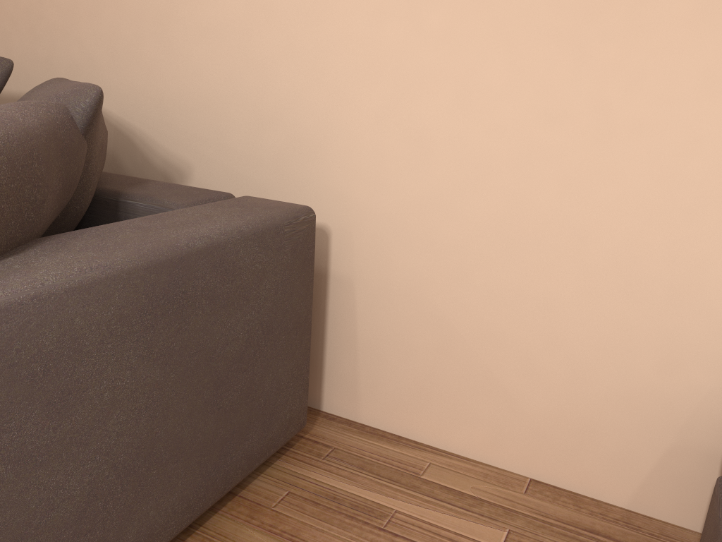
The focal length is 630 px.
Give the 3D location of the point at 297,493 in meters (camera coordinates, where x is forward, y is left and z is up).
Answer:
(1.72, 0.18, -0.61)

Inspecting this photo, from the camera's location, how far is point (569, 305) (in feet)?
5.56

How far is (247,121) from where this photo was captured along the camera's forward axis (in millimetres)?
2031

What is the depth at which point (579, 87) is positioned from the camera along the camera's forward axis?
1.56m

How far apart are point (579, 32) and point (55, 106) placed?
4.02 feet

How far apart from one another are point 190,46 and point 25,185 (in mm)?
1121

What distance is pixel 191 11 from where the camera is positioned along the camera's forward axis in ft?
6.66

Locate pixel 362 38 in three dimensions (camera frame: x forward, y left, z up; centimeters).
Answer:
(179, -1, 66)

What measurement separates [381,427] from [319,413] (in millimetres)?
224

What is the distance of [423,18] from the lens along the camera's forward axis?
1.70 m

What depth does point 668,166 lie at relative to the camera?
1.51 m

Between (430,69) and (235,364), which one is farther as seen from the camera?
(430,69)

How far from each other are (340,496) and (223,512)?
1.04 ft

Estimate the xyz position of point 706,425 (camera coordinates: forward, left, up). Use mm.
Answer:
(1608, -887, -398)

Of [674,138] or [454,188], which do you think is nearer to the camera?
[674,138]

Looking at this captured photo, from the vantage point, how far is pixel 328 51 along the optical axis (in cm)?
184

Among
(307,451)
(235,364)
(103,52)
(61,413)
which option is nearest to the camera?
(61,413)

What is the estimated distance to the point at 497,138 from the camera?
1.68 m

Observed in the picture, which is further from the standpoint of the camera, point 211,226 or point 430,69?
point 430,69

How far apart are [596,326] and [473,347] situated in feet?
1.16

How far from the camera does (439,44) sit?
1.69m

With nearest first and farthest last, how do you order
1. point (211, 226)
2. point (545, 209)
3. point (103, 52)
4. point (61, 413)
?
point (61, 413) → point (211, 226) → point (545, 209) → point (103, 52)

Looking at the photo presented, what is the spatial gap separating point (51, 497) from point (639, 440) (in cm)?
143
